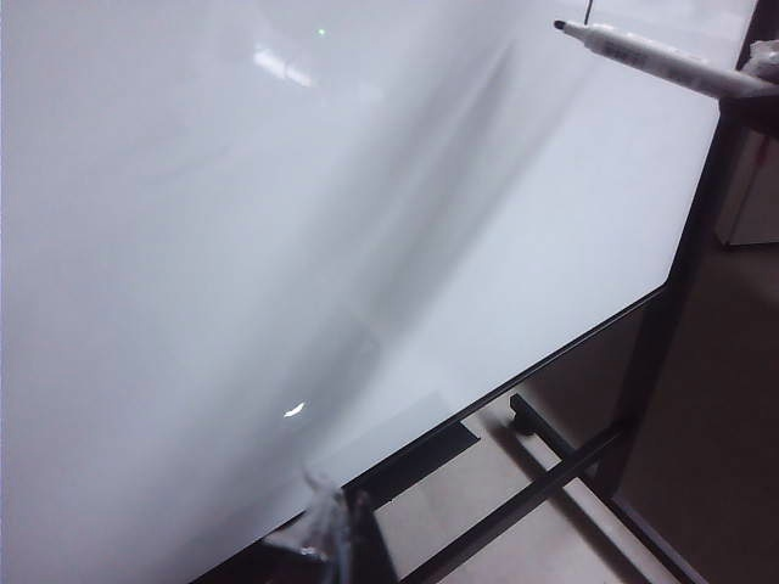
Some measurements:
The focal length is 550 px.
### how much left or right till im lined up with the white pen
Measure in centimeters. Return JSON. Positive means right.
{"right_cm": 12.9}

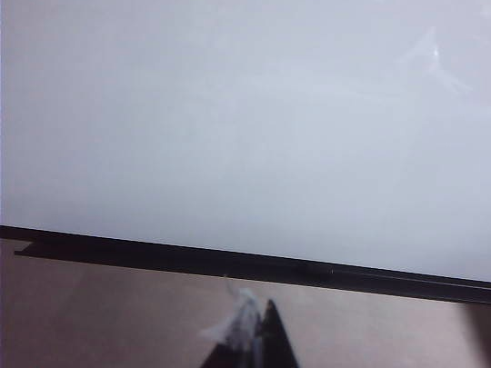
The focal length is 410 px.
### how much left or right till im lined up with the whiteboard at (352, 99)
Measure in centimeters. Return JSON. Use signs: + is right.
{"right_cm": 6.0}

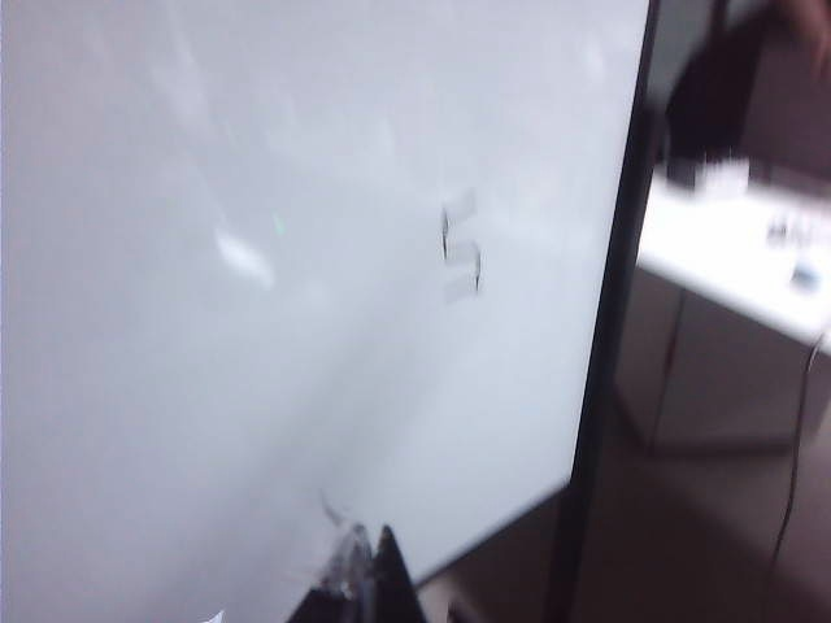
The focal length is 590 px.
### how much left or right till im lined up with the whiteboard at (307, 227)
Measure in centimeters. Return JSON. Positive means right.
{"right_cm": -7.9}

